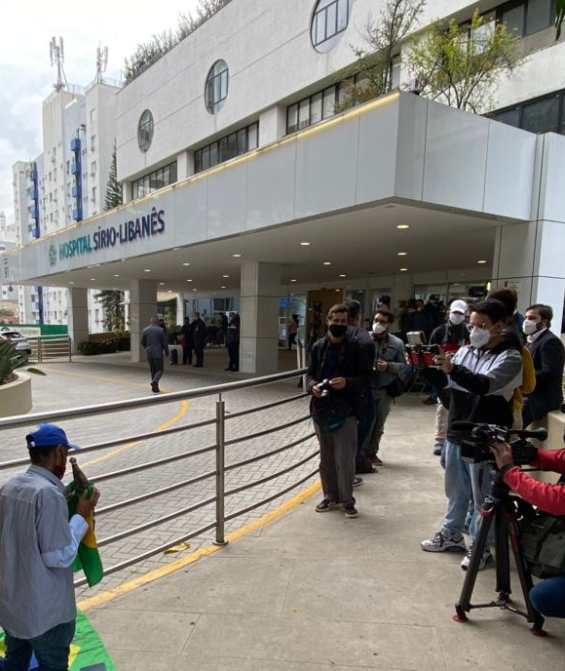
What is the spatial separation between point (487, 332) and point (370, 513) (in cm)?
190

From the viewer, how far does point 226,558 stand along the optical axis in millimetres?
3548

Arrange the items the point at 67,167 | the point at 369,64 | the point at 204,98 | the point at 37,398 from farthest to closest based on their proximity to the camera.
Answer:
the point at 67,167 > the point at 204,98 > the point at 369,64 > the point at 37,398

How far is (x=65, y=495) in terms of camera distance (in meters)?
2.24

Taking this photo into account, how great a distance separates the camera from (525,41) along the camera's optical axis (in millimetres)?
13861

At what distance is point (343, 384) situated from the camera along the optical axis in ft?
12.8

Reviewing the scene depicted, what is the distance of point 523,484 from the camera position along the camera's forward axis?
2.69m

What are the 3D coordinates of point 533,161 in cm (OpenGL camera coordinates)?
(474, 334, -954)

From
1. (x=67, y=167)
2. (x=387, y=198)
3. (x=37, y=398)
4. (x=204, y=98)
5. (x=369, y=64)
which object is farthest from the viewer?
(x=67, y=167)

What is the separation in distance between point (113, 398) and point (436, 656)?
10.0 meters

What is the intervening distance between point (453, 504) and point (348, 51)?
1748cm

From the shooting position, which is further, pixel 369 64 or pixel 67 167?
pixel 67 167

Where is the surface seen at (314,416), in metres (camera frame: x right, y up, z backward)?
(0.24, -0.63, -4.12)

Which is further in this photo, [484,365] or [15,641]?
[484,365]

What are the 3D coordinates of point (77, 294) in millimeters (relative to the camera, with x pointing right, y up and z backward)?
(-11345, 2309, -26247)

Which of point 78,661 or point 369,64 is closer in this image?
point 78,661

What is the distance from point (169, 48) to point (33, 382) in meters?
20.2

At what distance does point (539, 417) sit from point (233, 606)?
126 inches

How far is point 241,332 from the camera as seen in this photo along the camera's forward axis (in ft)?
49.0

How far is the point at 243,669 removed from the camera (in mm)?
2481

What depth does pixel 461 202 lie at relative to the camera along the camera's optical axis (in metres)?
8.50

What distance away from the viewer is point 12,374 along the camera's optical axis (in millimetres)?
9470

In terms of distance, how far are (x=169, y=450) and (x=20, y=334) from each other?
33.1 metres
